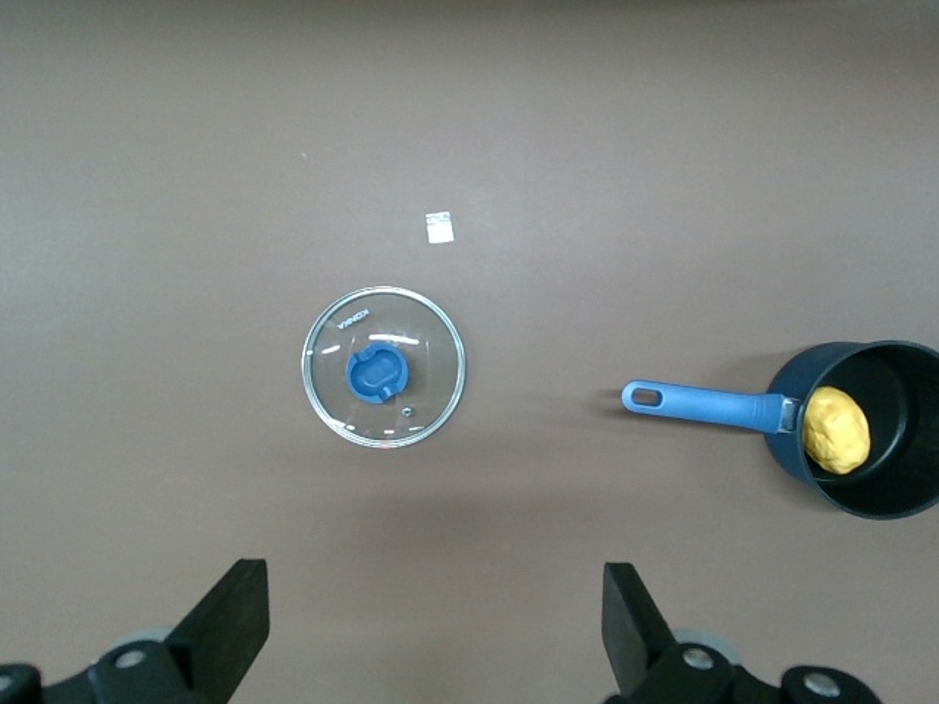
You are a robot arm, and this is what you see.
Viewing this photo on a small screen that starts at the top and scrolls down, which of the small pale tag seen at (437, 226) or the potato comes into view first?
The small pale tag
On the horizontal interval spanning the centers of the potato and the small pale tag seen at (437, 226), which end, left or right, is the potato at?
Right
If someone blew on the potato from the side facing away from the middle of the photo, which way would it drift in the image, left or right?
Left
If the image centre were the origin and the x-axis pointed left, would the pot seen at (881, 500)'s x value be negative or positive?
Negative
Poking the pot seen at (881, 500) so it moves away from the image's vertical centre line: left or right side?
Left
